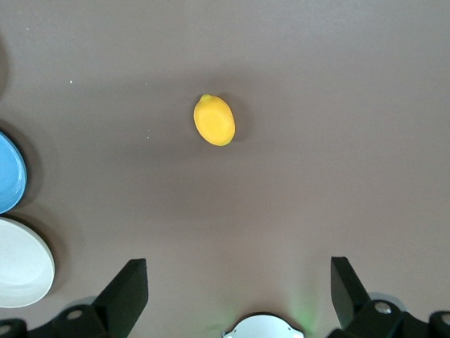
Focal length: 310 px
Give me the side offset to the lemon, measured from the fingertips. A rough figure will do. Answer in a sentence.
The side-to-side move that centers the gripper on the lemon is 6 cm to the left.

image from the wrist: is it up or down to get on the lemon
Answer in a sentence.
To line up on the lemon, the camera view shows the gripper should go up.

Robot, how far forward along the gripper's axis is the lemon from your fingertips? A rough figure will do. Answer in a sentence.
Measured along the approach axis, the fingertips are short of the lemon by 35 cm.

